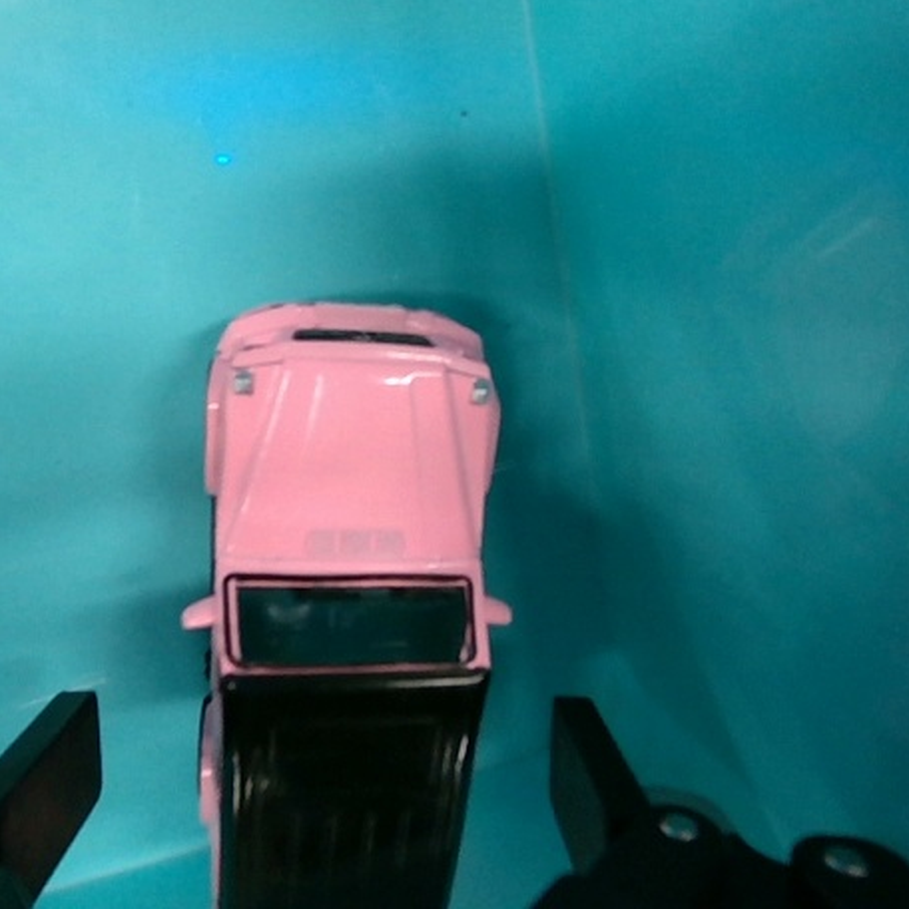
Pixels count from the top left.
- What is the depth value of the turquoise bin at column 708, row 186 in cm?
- About 10.6 cm
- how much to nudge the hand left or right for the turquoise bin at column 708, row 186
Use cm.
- 5.5 cm to the right
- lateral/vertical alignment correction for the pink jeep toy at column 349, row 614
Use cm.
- 0.5 cm to the right, 3.5 cm up
